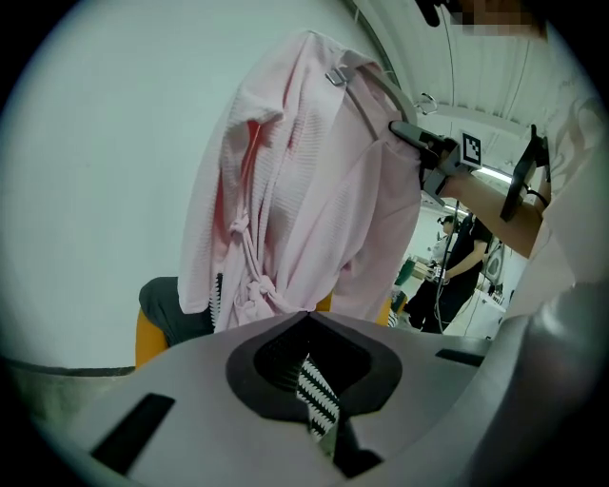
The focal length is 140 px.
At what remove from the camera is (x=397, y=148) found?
0.680 ft

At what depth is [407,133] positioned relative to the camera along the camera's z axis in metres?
0.181

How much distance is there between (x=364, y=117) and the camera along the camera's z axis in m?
0.169

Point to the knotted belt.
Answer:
(254,276)

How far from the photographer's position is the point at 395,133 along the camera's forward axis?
0.647 feet

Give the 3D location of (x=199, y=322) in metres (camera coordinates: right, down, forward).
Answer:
(-0.421, 0.321, 0.457)

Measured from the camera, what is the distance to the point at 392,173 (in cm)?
20.8

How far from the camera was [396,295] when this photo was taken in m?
1.232

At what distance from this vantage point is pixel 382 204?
0.219 m

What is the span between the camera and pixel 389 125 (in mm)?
194
